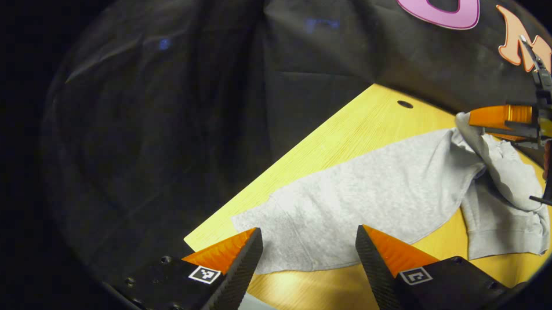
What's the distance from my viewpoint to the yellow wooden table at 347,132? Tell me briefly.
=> The range from the camera to the yellow wooden table at 347,132 is 32.2 cm.
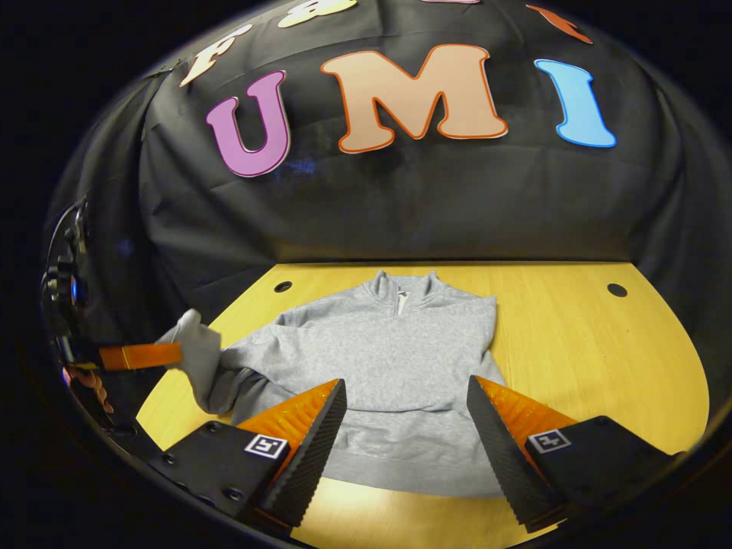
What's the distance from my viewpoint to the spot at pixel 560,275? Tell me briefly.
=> The range from the camera to the spot at pixel 560,275 is 43.3 cm.
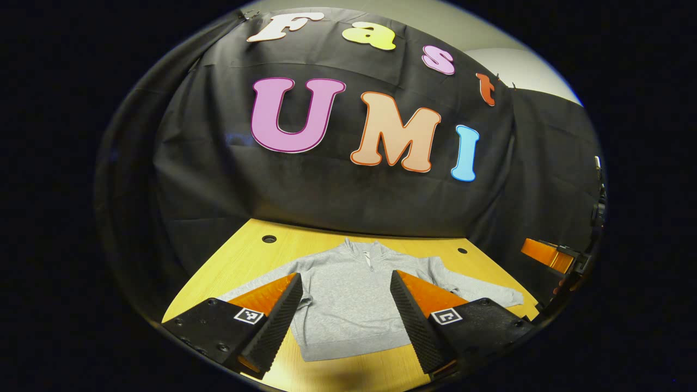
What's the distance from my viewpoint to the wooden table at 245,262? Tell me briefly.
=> The range from the camera to the wooden table at 245,262 is 40.3 cm.
